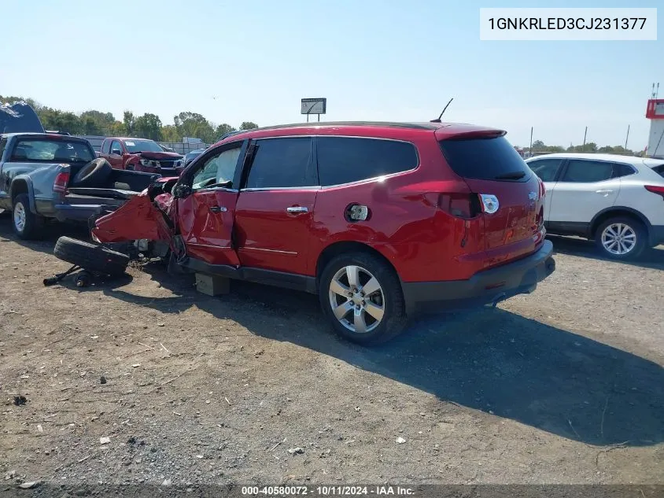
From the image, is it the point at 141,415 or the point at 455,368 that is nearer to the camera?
the point at 141,415

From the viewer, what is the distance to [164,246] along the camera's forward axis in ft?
21.2

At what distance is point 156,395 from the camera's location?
373 cm

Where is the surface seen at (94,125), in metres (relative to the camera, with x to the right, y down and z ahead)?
(-19.42, -10.11, 44.14)

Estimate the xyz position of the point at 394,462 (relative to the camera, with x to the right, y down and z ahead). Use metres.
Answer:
(0.35, 1.19, 3.01)

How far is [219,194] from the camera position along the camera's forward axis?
5.50 metres

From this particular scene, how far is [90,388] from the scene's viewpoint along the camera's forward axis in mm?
3807

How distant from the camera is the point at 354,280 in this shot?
4.50m

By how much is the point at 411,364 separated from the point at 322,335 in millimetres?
950

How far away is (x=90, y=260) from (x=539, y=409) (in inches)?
196

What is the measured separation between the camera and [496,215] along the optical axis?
413 centimetres

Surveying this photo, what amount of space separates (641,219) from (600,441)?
6.13 m

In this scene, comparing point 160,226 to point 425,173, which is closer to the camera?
point 425,173

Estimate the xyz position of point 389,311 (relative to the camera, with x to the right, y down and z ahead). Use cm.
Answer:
(46, 51, 433)

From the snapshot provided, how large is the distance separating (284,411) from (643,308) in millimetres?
4390

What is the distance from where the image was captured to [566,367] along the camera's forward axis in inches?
167

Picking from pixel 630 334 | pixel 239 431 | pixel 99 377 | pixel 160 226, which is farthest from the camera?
pixel 160 226

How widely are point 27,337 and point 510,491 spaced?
406 centimetres

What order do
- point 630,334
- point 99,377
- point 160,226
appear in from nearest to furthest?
point 99,377
point 630,334
point 160,226

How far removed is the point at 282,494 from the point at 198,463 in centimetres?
54

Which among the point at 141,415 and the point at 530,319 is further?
the point at 530,319

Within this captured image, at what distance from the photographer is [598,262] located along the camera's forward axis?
27.2 ft

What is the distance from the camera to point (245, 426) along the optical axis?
335cm
